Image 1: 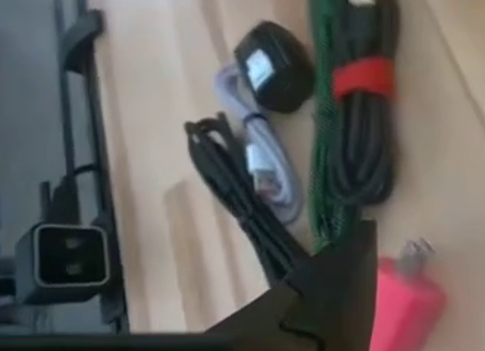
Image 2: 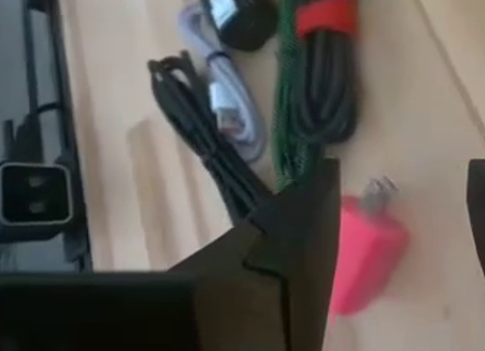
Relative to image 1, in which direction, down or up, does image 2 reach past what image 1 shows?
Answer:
down
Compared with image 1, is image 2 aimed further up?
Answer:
no
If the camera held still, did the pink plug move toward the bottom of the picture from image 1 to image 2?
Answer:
no
